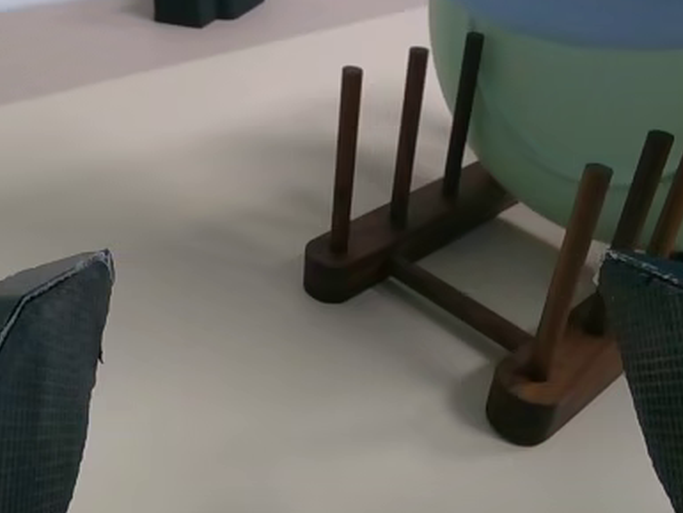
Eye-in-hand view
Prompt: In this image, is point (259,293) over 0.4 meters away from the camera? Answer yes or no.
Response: no

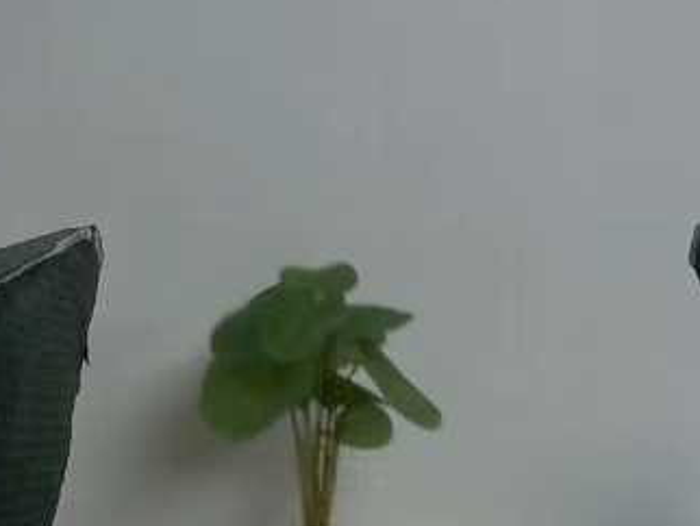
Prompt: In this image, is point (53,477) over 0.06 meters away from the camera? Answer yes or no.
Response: yes

